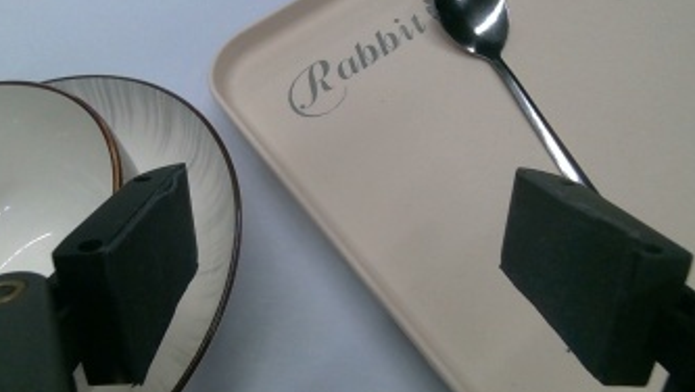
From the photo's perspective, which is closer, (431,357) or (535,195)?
(535,195)

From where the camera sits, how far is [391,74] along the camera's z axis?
0.748 ft

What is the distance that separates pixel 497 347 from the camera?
0.520ft

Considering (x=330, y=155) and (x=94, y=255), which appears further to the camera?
(x=330, y=155)

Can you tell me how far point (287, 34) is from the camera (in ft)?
0.82

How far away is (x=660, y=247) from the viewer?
0.07 meters

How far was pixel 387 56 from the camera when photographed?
0.23 m

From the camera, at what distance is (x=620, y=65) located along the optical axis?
8.54 inches

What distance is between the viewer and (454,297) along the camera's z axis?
0.554 feet

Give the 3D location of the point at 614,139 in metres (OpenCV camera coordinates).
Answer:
(0.112, -0.024, 0.198)

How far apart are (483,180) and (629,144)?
6.2cm

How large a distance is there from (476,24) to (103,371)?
0.22m

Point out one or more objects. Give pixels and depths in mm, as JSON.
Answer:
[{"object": "spoon", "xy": [474, 11], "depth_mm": 226}]

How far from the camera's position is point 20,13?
29.3cm

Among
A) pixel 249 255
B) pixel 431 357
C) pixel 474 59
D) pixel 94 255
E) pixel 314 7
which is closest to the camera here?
pixel 94 255

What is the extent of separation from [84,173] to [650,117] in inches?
8.96

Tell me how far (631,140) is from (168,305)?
19.4cm

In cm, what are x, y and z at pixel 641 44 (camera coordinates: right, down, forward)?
(13.8, -7.1, 22.2)
